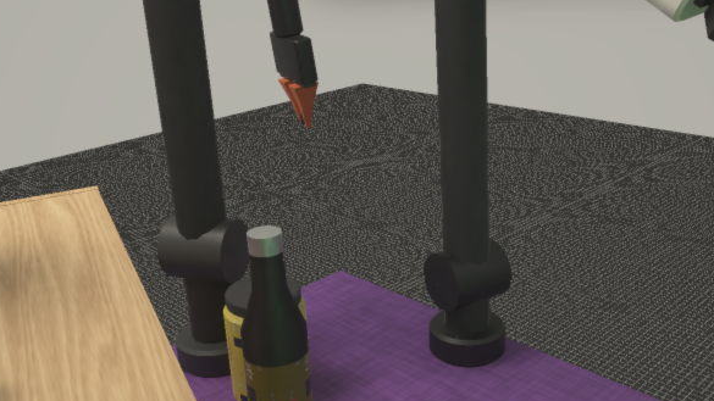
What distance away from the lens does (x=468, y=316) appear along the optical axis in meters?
0.862

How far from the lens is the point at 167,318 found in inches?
112.14

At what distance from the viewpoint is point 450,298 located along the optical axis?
84.3cm

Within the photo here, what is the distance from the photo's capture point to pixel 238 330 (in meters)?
0.774

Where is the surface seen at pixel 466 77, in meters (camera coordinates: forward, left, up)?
(0.778, -0.111, 0.124)

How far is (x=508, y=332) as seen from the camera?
263.8 cm

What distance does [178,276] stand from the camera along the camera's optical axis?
858 millimetres

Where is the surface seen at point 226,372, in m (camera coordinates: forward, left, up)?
(0.868, 0.148, -0.195)

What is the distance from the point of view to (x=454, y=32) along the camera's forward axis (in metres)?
0.766

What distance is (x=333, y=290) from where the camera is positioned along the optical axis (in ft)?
3.495

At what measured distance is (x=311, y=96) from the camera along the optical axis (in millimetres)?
1070

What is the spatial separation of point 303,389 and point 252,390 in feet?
0.151

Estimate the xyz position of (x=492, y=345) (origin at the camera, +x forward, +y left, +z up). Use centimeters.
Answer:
(86.0, -15.1, -16.2)
